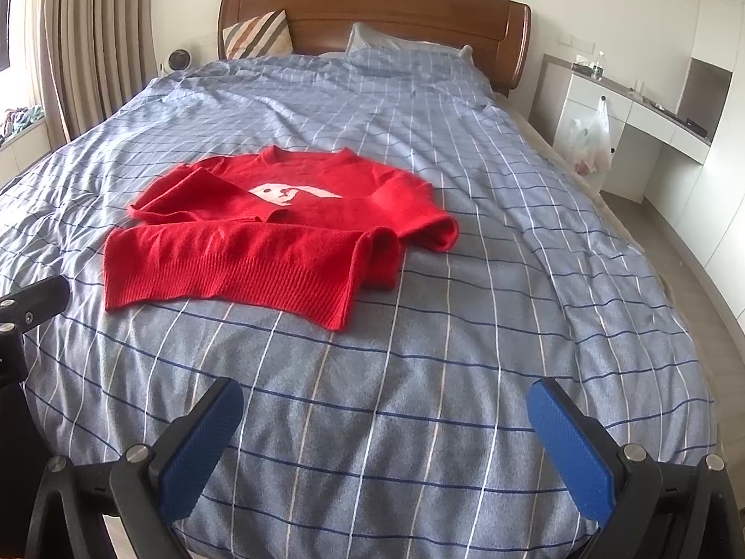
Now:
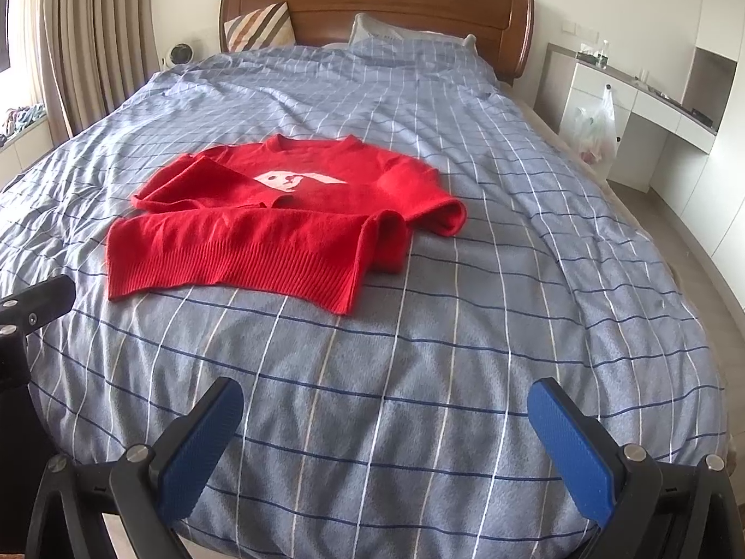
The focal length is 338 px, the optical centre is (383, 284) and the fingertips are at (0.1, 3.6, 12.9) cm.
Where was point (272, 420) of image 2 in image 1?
[266, 432]
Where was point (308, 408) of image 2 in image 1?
[302, 422]
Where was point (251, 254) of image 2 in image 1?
[247, 268]
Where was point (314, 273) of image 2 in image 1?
[308, 288]
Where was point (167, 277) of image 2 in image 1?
[164, 288]
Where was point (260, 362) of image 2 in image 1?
[255, 376]
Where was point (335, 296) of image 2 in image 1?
[329, 312]
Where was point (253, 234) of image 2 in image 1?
[248, 248]
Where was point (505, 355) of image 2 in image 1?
[495, 370]
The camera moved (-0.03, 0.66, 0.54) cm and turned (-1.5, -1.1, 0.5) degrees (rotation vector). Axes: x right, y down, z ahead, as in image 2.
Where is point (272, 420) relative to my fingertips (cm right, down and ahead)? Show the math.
Same point in image 1: (266, 432)
Lens distortion: too large to triangulate
Depth by eye ≈ 22.3 cm
Right of the camera ≈ -8.1 cm
Down from the camera ≈ 9.9 cm
From the fingertips = (right, down, depth) − fingertips = (-8.1, 9.9, 22.3) − (0.1, 3.6, 12.9) = (-8.2, 6.3, 9.4) cm
If I closed now, would that point be between the fingertips? no
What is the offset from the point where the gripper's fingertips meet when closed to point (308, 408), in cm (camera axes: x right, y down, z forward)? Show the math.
Same point in image 1: (302, 422)
Lens distortion: small
With the camera's turn undone = (302, 422) rotated by (1.5, 1.1, -0.5) degrees = (311, 412)
Shift in y = 412 − 408 = 4 px, too small to triangulate
Depth by eye ≈ 22.7 cm
Right of the camera ≈ -5.4 cm
Down from the camera ≈ 9.0 cm
From the fingertips = (right, down, depth) − fingertips = (-5.4, 9.0, 22.7) − (0.1, 3.6, 12.9) = (-5.5, 5.4, 9.8) cm
If I closed now, would that point be between the fingertips? no
